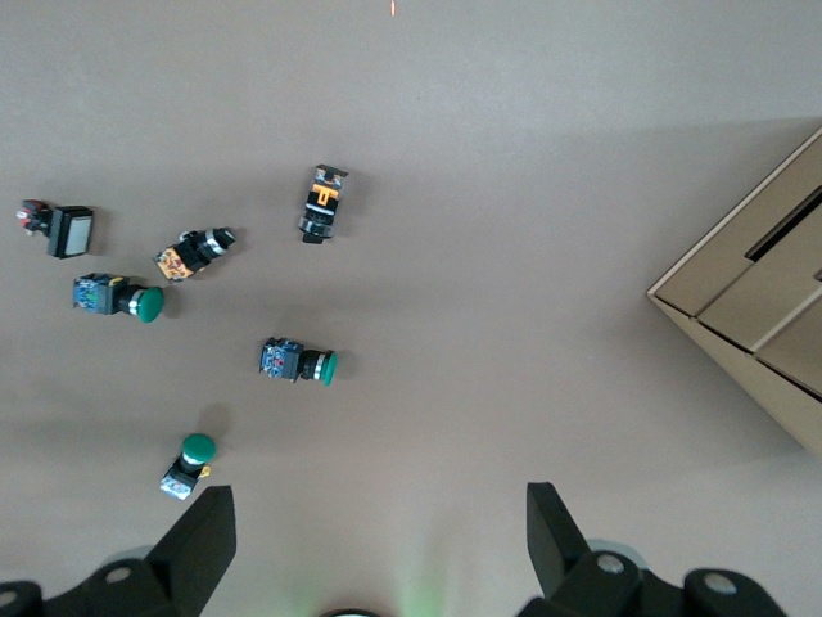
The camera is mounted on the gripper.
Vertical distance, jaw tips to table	38cm
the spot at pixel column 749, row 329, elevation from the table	15cm
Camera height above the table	52cm
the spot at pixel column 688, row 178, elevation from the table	0cm
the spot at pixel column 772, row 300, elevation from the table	14cm
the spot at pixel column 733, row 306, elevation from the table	12cm
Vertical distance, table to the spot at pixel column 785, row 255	11cm
